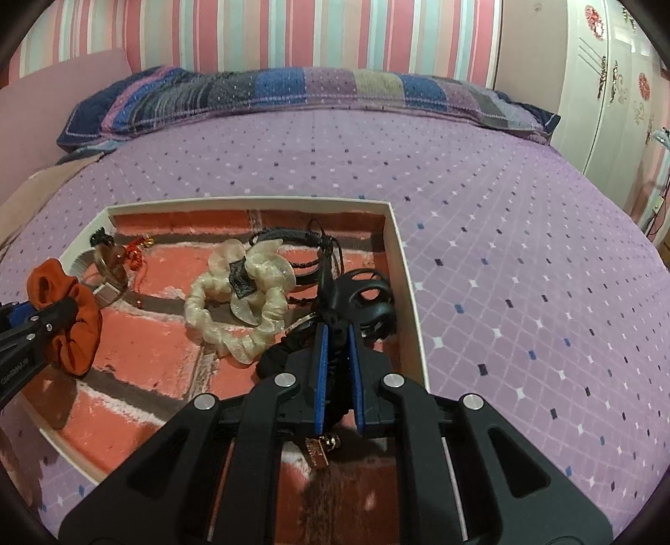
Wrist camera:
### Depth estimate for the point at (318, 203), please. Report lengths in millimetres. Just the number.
221

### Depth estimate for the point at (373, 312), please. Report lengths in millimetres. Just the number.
131

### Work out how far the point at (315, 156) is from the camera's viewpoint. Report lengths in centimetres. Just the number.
37.4

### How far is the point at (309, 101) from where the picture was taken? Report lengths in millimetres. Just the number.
687

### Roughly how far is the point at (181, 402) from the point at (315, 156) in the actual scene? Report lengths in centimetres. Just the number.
36.2

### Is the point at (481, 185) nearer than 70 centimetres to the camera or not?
Yes.

